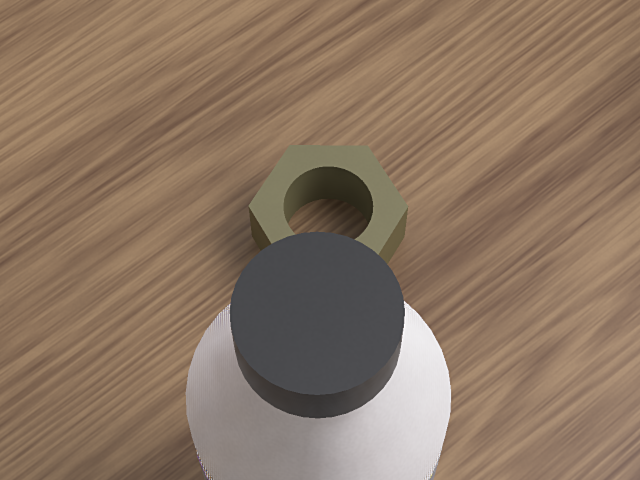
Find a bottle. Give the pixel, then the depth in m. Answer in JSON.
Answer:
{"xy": [318, 372], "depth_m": 0.229}

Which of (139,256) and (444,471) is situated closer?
(444,471)

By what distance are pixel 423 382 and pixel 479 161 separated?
159mm

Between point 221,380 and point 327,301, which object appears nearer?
point 327,301

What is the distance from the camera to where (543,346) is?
1.258 ft

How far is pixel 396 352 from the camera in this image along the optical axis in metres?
0.23

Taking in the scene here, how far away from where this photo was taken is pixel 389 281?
0.24 m

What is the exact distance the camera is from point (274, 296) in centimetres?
23.4

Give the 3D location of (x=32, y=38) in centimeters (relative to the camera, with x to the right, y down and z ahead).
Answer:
(-9.0, -6.3, 42.7)

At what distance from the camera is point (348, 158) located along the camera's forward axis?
38.5 cm

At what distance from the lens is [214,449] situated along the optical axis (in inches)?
10.35

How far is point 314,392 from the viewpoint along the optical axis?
22.7 centimetres

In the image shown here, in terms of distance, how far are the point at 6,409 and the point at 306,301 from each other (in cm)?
16.9

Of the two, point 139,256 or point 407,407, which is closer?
point 407,407

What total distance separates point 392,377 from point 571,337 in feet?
0.49

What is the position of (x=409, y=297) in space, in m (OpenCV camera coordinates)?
(0.026, 0.016, 0.390)

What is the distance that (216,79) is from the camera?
42.0 centimetres

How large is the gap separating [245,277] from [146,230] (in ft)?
0.55
